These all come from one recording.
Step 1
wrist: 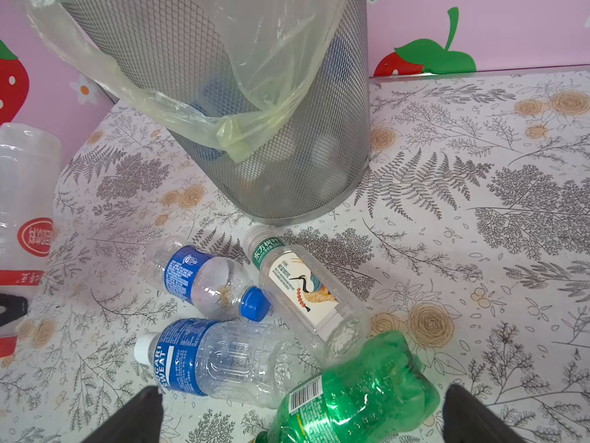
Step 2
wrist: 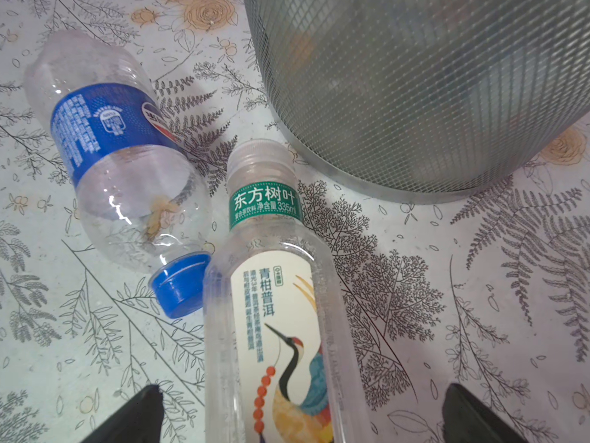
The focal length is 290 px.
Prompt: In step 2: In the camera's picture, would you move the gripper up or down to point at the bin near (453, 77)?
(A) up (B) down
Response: (A)

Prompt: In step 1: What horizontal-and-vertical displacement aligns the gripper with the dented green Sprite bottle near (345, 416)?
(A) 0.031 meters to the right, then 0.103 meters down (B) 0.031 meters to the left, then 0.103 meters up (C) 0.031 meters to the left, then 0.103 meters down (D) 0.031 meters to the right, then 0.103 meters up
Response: (A)

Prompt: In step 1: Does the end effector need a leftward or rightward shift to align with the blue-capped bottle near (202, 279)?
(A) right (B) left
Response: (B)

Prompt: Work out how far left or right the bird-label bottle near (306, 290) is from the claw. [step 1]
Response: 0.006 meters to the right

